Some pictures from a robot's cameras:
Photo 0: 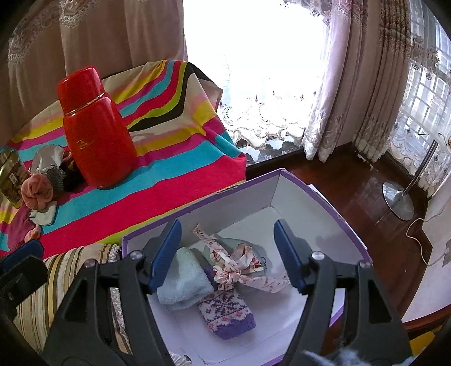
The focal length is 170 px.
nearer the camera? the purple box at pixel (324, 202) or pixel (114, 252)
pixel (114, 252)
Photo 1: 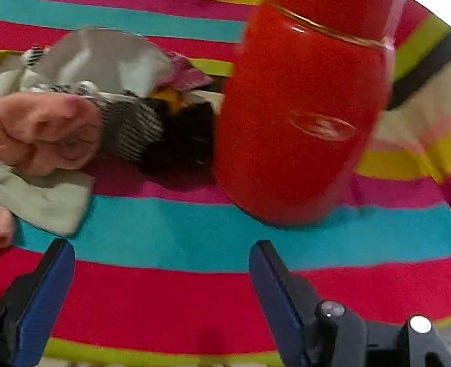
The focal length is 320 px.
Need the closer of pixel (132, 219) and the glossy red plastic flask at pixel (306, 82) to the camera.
the glossy red plastic flask at pixel (306, 82)
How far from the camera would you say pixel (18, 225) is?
23.2 centimeters
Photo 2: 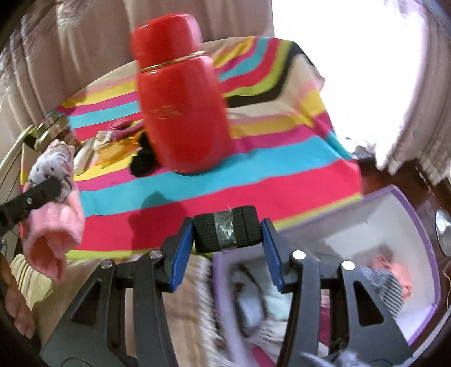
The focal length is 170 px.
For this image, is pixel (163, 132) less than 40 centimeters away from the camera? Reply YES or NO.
YES
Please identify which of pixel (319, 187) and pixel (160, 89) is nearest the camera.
pixel (160, 89)
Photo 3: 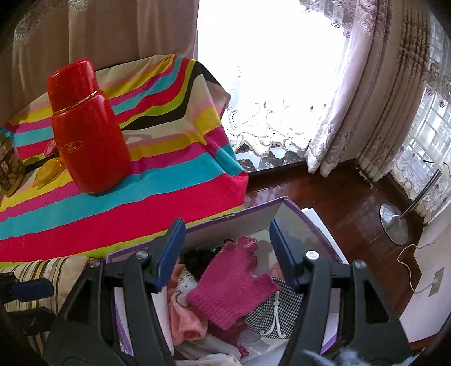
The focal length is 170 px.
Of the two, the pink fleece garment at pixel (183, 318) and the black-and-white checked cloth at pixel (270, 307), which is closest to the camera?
the pink fleece garment
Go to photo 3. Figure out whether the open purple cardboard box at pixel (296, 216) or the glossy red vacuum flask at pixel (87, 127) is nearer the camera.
the glossy red vacuum flask
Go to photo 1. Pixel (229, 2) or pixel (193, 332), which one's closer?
pixel (193, 332)
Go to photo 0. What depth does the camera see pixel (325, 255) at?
7.2 centimeters
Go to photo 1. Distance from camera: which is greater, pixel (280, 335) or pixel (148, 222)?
pixel (148, 222)
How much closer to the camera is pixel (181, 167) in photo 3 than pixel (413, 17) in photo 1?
6.6 centimeters
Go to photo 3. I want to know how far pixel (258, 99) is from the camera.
82.9 centimeters
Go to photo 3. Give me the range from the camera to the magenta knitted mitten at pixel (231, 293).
19.7 centimeters
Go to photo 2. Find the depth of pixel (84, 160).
33.8 centimeters
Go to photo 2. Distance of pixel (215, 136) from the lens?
24.3 centimeters
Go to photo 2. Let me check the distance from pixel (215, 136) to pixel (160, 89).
10.1 centimeters
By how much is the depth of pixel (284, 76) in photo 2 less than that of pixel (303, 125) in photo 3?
73.5 centimeters
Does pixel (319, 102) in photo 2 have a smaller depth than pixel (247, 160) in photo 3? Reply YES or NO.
YES
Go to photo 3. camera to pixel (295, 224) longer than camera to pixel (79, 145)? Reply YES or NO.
YES
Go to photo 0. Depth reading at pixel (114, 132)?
25.6 centimeters
